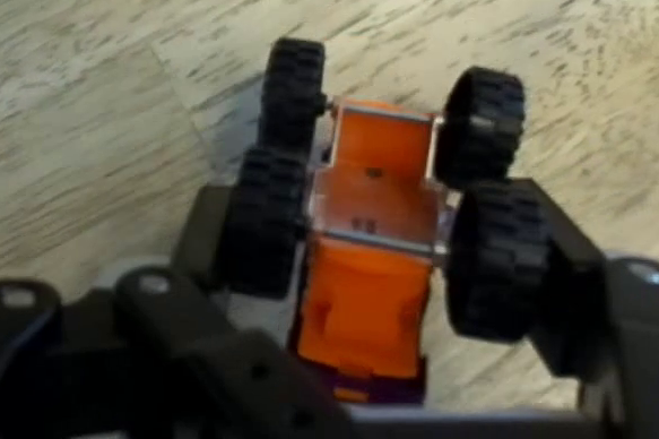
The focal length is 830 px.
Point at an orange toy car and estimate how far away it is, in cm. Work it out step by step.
Location: (339, 208)
Edge pixels: (236, 184), (447, 243)
Size in pixels = sqrt((447 - 236)**2 + (243 - 184)**2) = 219 px
Physical size ~ 3.9 cm
Distance from the camera = focal length * physical size / size in pixels = 830 * 3.9 / 219 = 14.8 cm
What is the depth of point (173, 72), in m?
0.205
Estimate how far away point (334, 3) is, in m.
0.206
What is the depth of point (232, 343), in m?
0.100
